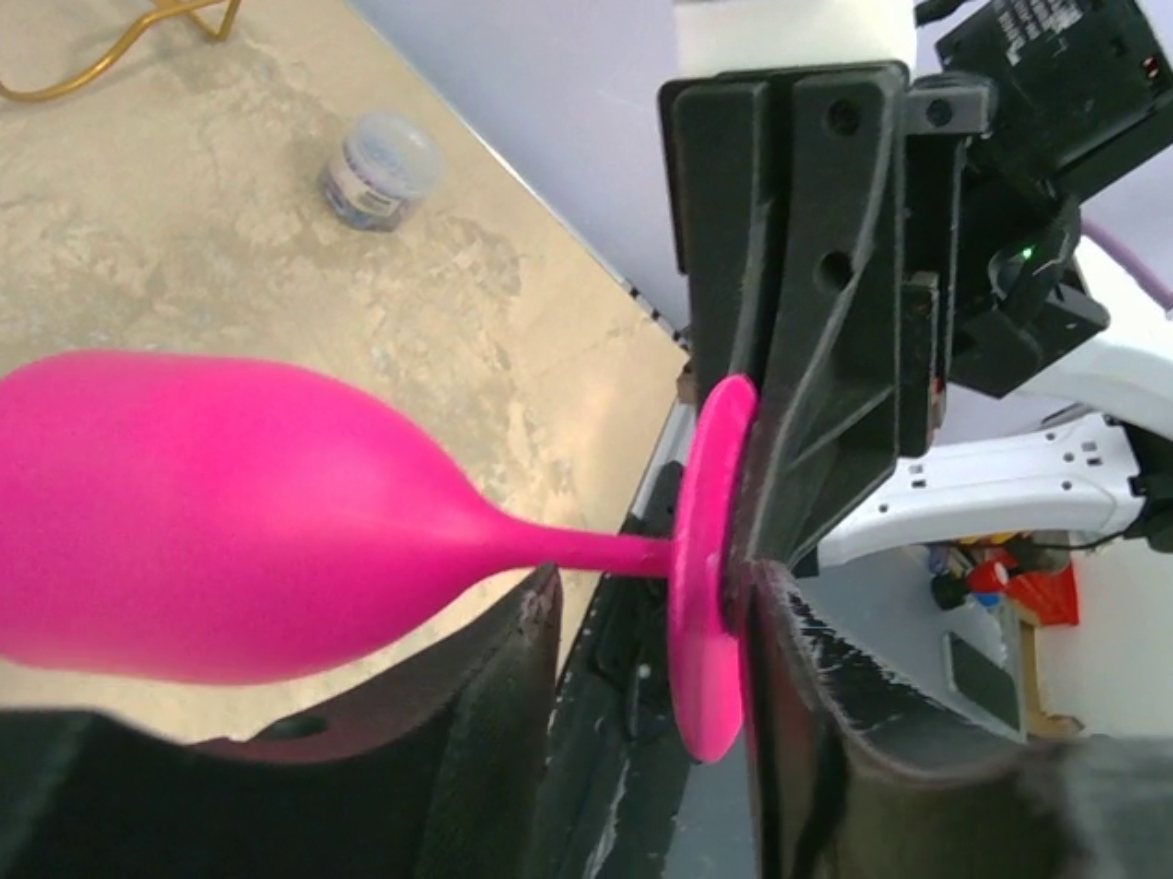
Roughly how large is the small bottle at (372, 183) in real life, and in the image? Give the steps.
True size ~ 7.9 cm
Edge pixels: (345, 222), (415, 125)
Size in the image = sqrt((415 - 345)**2 + (222 - 125)**2) = 120 px
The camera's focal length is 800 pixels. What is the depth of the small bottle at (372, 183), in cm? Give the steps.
Distance = focal length * true size / size in the image = 800 * 7.9 / 120 = 52.7 cm
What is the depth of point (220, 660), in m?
0.163
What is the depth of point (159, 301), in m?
0.410
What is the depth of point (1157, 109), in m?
0.230
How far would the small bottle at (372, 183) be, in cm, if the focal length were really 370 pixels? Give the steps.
Distance = focal length * true size / size in the image = 370 * 7.9 / 120 = 24.4 cm
